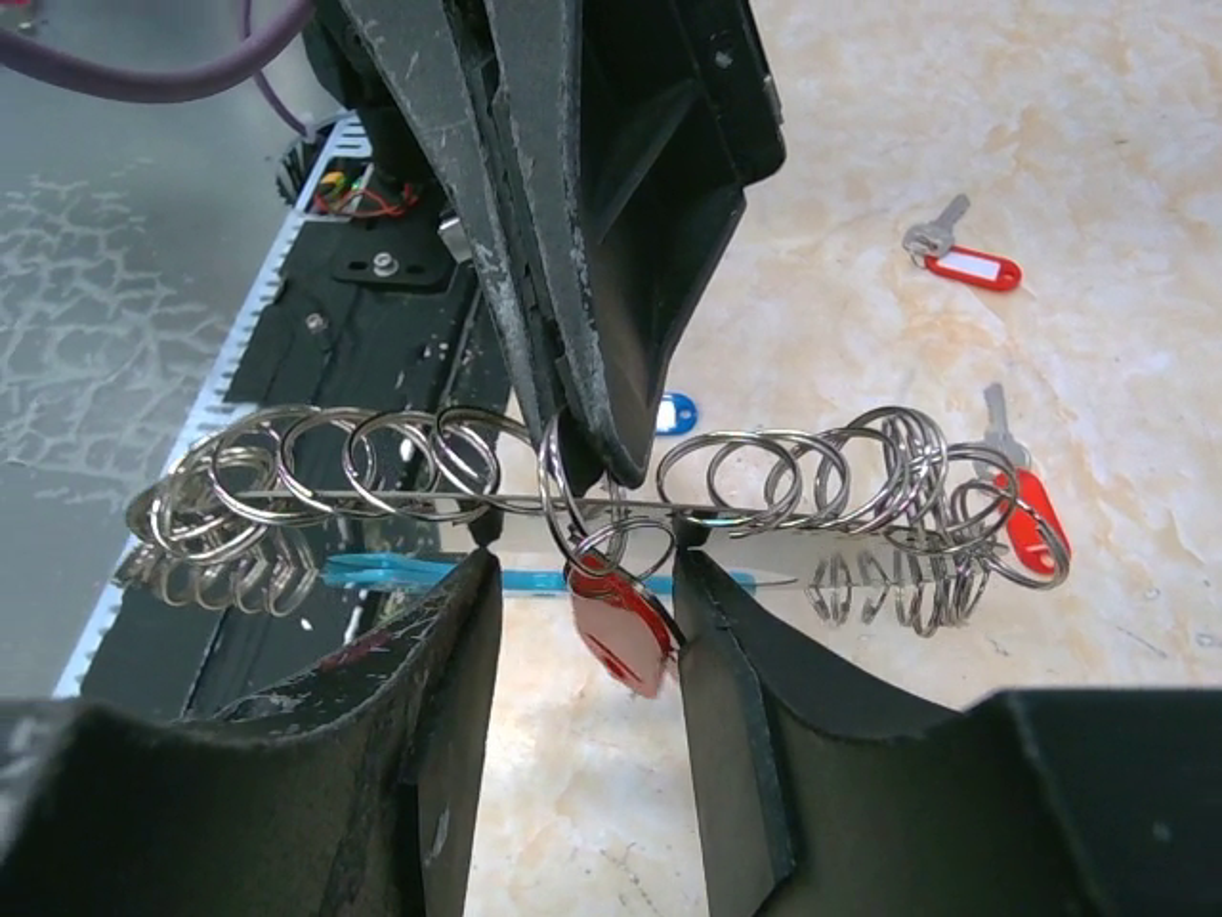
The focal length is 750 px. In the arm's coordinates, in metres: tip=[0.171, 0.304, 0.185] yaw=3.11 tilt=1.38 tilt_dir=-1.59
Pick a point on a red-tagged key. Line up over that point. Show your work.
Red-tagged key: pixel (965, 266)
Going straight down, the gripper lands at: (592, 566)
Gap right in the image ≈ 0.178 m
Gap up in the image ≈ 0.223 m
Image right, in the arm's axes = (cos(yaw), sin(yaw)) = (cos(3.11), sin(3.11)) = (-1.000, 0.032)
Image up, in the arm's axes = (-sin(yaw), cos(yaw)) = (-0.032, -1.000)
Move = gap right * image right + gap up * image up = 0.178 * (-1.000, 0.032) + 0.223 * (-0.032, -1.000) = (-0.185, -0.217) m
Target = tip + move = (0.171, 0.304) + (-0.185, -0.217) = (-0.014, 0.087) m
Distance to move = sqrt((-0.185)^2 + (-0.217)^2) = 0.285 m
Already lined up (within 0.02 m)? 0.285 >= 0.02, so no
